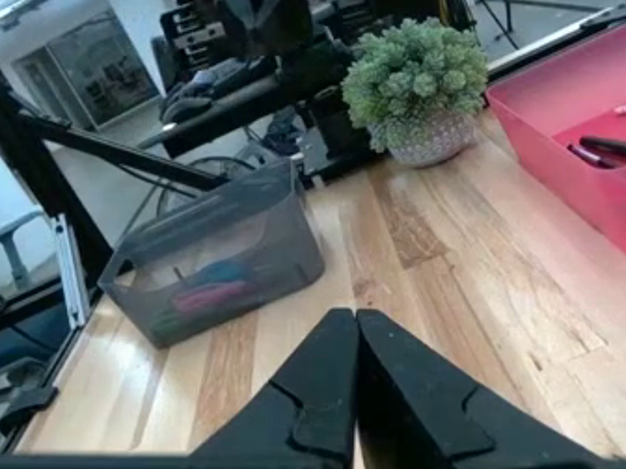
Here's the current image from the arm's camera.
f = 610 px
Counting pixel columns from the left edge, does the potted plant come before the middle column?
no
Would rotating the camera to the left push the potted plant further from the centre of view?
yes
